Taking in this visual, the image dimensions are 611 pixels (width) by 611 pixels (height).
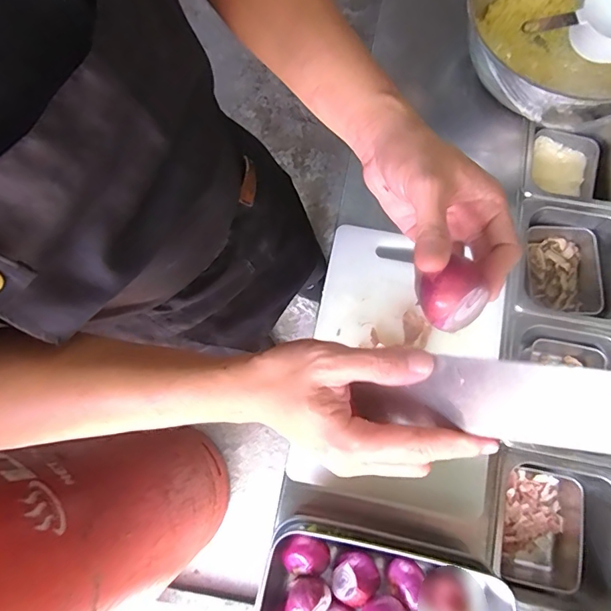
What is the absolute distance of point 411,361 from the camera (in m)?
0.278

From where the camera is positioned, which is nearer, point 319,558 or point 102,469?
point 319,558

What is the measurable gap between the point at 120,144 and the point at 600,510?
2.231ft

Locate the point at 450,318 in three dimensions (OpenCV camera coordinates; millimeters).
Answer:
(91, 8, 285)

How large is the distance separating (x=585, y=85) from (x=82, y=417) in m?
0.722

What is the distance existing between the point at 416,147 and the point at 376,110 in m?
0.049

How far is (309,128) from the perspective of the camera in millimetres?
1651

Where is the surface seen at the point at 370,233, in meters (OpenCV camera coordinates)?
(0.094, -0.105, 0.650)

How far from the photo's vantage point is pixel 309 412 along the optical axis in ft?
0.963

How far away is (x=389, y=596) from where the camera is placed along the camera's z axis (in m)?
0.480

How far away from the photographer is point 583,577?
23.09 inches

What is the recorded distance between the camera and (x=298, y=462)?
59.5 cm

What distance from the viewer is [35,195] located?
0.803 feet

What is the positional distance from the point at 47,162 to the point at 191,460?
103.2 cm

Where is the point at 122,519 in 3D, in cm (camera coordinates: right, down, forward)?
(-27.6, 32.3, 74.1)

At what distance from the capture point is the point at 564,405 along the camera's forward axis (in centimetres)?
22.5

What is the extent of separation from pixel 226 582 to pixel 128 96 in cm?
137.2

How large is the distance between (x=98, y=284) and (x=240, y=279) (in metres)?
0.284

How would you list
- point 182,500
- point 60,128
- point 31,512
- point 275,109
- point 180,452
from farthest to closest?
point 275,109
point 180,452
point 182,500
point 31,512
point 60,128

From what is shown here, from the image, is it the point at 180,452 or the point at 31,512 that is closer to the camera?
the point at 31,512

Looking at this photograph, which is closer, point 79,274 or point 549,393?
point 549,393

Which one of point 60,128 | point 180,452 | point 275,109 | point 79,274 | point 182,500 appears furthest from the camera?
point 275,109

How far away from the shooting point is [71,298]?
32.0cm
